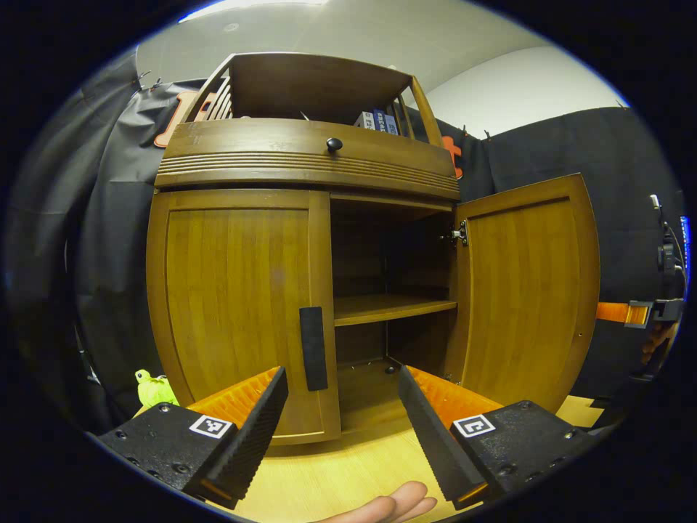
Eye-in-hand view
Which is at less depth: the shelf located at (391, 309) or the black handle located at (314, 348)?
the black handle
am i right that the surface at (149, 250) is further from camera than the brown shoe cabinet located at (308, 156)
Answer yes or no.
no
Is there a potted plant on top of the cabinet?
No
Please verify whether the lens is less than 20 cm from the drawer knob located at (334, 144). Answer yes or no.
no
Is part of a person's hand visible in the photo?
Yes, at the bottom
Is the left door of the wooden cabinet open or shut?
Shut
